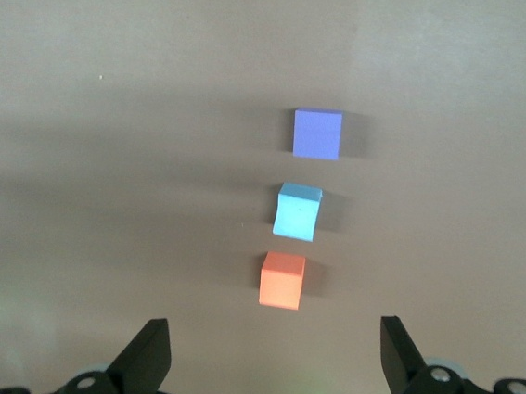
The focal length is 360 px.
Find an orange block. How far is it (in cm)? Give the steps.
Pixel: (281, 279)
Opposite edges: (277, 306), (285, 254)
Size in pixels = √((285 − 277)² + (306 − 254)²) = 53 px
True size ≈ 8.0 cm
Depth = focal length × true size / size in pixels = 360 × 8.0 / 53 = 54.3 cm
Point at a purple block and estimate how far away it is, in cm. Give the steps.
Pixel: (318, 126)
Opposite edges: (315, 157), (319, 109)
Size in pixels = √((319 − 315)² + (157 − 109)²) = 48 px
True size ≈ 6.2 cm
Depth = focal length × true size / size in pixels = 360 × 6.2 / 48 = 46.5 cm
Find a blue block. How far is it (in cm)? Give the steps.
Pixel: (300, 200)
Opposite edges: (292, 238), (302, 185)
Size in pixels = √((302 − 292)² + (238 − 185)²) = 54 px
True size ≈ 8.1 cm
Depth = focal length × true size / size in pixels = 360 × 8.1 / 54 = 54.0 cm
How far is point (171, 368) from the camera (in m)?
0.708
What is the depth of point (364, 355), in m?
0.636
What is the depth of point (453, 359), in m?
0.614
